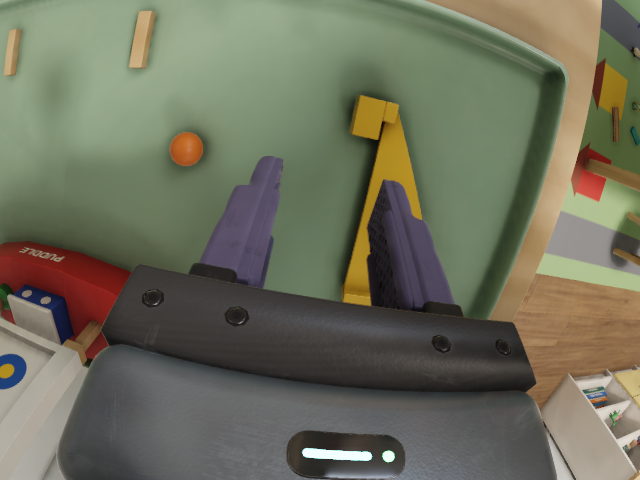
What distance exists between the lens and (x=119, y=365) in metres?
0.046

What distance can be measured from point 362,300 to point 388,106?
0.435 ft

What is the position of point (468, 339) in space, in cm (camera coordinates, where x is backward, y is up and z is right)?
(-6.7, -2.3, 3.4)

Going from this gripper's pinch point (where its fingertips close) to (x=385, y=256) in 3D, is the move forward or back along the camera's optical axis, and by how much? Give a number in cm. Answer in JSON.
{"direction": "back", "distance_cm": 3.0}

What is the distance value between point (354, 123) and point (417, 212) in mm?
73

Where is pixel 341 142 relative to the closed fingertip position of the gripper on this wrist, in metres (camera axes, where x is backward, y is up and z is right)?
(-0.051, 0.041, 0.010)

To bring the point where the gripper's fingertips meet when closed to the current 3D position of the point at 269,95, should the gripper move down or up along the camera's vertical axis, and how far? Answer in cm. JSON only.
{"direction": "up", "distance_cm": 6.9}

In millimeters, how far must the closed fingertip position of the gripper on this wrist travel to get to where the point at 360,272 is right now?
92

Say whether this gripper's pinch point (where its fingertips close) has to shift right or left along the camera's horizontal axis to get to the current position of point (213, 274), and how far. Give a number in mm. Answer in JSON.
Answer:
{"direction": "left", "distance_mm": 30}

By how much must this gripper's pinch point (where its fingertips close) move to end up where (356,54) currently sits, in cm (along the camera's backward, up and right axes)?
(-2.9, 9.4, 1.9)

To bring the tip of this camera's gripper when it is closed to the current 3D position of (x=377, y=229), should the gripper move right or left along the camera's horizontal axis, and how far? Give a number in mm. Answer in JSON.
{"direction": "right", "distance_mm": 21}

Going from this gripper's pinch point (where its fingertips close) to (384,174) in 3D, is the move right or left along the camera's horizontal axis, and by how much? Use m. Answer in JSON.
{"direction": "right", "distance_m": 0.037}

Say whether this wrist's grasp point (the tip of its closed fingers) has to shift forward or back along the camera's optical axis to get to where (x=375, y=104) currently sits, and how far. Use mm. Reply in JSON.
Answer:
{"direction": "forward", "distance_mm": 27}

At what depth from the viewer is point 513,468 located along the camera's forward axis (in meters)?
0.043

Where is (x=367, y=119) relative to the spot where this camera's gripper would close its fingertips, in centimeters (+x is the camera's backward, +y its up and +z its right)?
(-3.0, 4.9, 2.4)

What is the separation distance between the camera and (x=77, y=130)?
189 mm

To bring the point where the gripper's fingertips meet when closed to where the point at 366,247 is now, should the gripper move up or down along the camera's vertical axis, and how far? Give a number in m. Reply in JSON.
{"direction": "down", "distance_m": 0.027}

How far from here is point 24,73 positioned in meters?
0.165

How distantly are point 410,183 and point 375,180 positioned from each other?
0.023 meters

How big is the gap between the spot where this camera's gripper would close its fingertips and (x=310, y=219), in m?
0.072
